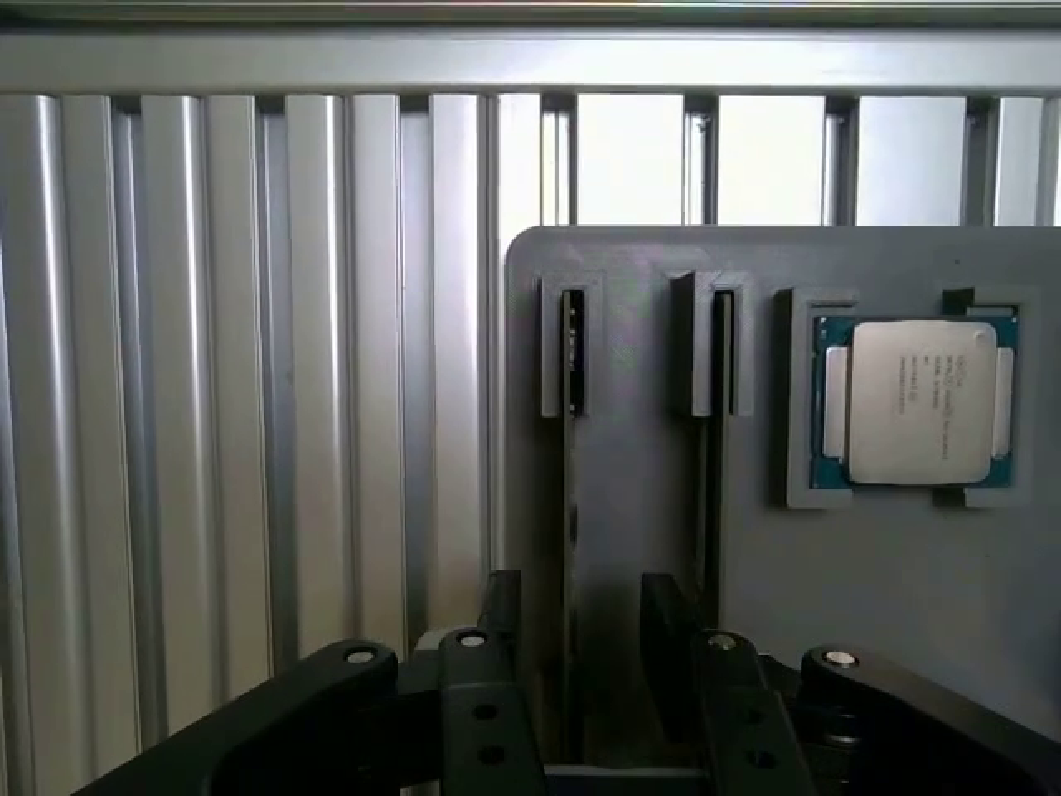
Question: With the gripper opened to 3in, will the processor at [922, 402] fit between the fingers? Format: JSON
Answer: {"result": true}

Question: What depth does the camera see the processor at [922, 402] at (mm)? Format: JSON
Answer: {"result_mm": 166}

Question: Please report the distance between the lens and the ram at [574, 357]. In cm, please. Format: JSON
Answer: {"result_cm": 16.3}

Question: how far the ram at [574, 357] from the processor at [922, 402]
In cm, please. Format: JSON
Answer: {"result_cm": 9.0}

